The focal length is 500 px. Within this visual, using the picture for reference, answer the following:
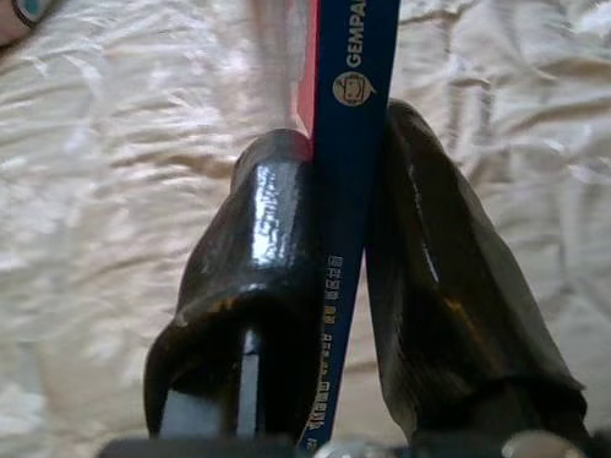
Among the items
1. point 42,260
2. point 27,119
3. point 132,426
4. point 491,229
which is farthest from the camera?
point 27,119

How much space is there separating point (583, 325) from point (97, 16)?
0.69m

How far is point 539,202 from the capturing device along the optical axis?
0.41 m

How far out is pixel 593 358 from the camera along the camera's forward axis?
331 mm

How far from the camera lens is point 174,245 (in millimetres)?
434

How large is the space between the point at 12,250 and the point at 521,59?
1.762ft

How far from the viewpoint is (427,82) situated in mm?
504

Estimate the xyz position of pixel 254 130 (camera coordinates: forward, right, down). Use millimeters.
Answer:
(504, -54, -102)

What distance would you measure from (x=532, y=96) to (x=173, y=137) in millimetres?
367

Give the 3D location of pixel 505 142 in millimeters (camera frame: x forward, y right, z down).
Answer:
(444, 184, -80)

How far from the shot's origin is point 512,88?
1.583ft

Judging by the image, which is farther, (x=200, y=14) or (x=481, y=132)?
(x=200, y=14)

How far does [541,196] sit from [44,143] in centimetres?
50.4

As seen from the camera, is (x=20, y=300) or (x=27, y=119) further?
(x=27, y=119)

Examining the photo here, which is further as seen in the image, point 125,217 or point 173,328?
point 125,217

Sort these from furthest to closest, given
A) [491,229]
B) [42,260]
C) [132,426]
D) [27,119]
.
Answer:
[27,119] > [42,260] > [132,426] > [491,229]

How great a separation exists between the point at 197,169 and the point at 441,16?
0.34m

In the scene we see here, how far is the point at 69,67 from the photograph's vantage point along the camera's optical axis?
608 mm

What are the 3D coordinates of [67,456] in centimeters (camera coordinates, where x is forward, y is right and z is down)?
(34.7, -16.3, 15.6)

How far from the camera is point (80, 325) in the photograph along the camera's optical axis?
0.40m

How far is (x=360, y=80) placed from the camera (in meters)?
0.06

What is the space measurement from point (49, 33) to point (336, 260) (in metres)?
0.72

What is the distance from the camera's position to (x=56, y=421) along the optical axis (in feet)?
1.18
